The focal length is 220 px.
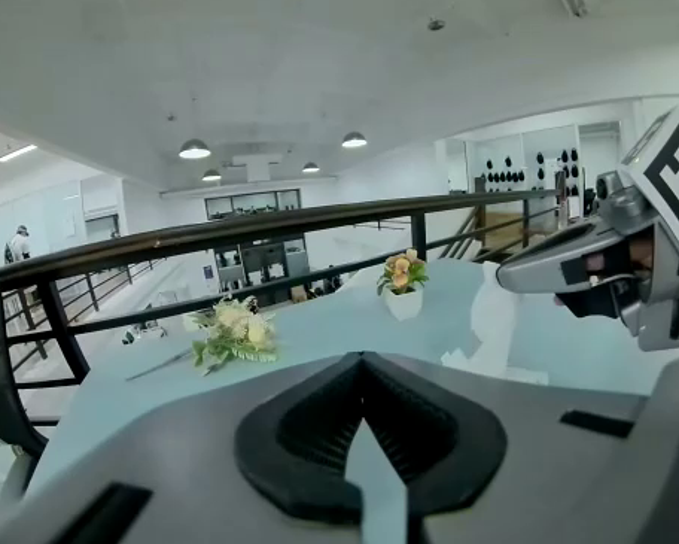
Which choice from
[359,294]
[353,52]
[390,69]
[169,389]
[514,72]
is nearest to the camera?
[169,389]

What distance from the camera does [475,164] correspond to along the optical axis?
4.160 meters

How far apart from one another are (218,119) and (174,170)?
2.096 m

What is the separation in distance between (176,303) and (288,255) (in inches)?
275.51

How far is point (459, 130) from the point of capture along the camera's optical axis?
115.79 inches

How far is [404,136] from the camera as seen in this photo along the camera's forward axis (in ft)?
12.860

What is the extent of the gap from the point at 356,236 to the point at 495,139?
13.648 ft

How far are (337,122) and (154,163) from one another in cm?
439.4

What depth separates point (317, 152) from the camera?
19.267 feet

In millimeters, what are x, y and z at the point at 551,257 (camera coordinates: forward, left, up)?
(123, -152, 6)

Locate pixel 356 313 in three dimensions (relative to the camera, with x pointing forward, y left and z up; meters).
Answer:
(0.545, -0.041, -0.102)

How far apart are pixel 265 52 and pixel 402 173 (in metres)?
3.460

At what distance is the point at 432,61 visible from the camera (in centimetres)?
259.9

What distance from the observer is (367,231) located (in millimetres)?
5626

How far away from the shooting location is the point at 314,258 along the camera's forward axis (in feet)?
24.510

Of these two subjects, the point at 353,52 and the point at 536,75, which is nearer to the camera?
the point at 536,75

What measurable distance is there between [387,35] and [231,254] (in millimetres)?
6715

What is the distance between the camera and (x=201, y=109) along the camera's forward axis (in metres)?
3.097

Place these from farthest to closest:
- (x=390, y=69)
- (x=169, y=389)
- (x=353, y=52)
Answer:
(x=390, y=69)
(x=353, y=52)
(x=169, y=389)

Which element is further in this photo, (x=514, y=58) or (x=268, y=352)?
(x=514, y=58)

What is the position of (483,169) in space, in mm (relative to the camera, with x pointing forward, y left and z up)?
(4220, -3314, 2303)

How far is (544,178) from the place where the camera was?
3212 mm

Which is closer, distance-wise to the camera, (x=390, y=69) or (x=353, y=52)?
(x=353, y=52)
